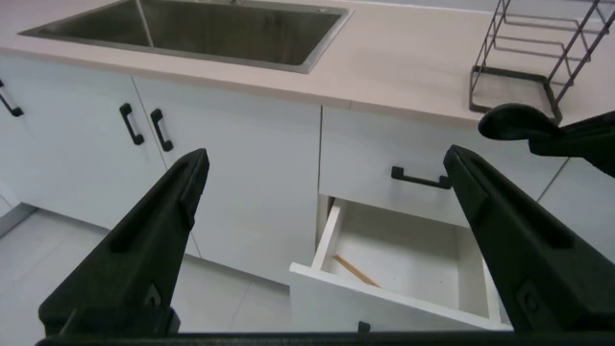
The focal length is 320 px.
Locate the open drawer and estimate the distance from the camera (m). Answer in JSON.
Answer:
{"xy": [384, 303], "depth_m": 0.514}

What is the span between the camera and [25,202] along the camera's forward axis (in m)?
1.156

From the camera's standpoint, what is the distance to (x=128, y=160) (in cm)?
79.2

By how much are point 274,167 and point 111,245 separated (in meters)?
0.578

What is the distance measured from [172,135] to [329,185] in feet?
1.167

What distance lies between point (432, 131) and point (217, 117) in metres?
0.392

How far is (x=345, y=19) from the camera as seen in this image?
2.634ft

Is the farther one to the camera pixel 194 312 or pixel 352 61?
pixel 194 312

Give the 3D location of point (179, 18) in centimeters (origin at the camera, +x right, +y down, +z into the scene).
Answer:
(-38.7, -48.6, 96.3)

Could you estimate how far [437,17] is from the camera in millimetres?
825

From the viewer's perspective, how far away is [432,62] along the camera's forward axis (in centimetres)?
60.5

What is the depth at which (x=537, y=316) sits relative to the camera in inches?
3.13

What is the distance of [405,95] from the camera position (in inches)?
19.97

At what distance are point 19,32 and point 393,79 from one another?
33.07 inches

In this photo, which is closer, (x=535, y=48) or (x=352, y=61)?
(x=352, y=61)

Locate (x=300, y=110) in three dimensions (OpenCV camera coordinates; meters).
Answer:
(-0.009, -0.116, 0.546)

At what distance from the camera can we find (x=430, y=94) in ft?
1.678

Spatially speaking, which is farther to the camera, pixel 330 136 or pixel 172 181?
pixel 330 136
